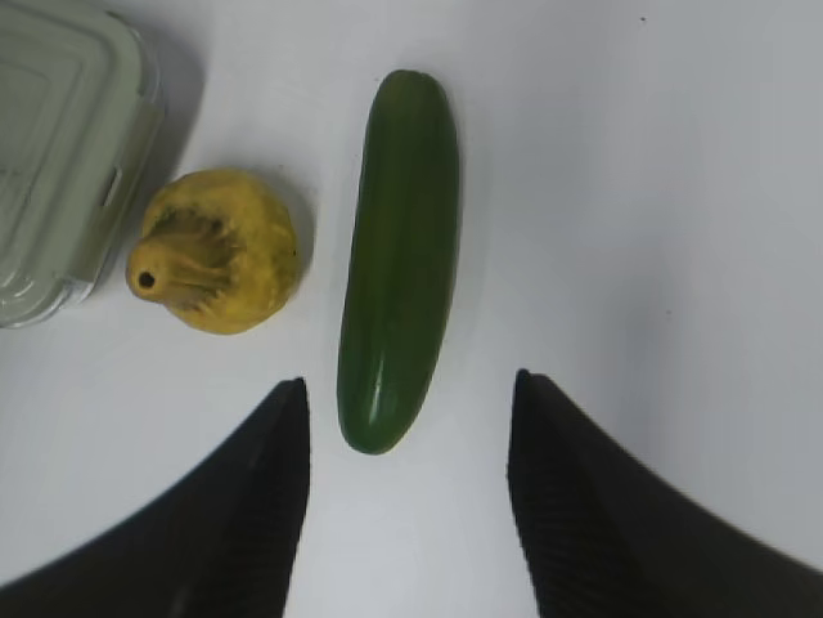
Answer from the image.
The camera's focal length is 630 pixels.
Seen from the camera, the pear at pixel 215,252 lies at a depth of 0.26 meters.
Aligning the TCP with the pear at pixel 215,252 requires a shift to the left.
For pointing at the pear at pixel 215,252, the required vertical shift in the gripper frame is down.
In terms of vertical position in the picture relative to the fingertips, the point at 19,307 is further up.
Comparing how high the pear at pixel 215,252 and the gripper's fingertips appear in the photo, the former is higher.
